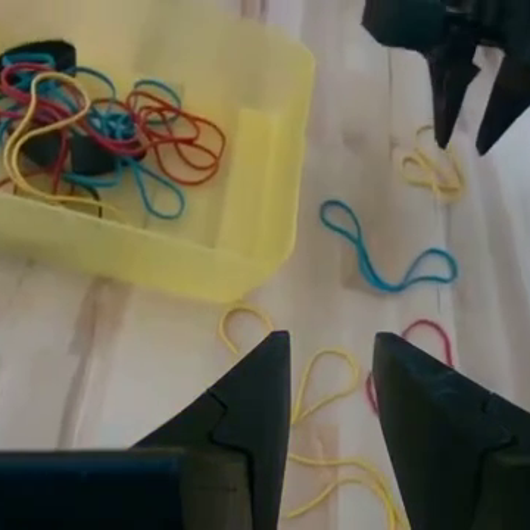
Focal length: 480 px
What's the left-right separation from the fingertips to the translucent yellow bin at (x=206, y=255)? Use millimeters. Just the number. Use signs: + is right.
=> -51
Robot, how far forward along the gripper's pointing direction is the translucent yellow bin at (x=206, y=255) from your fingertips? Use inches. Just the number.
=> 5
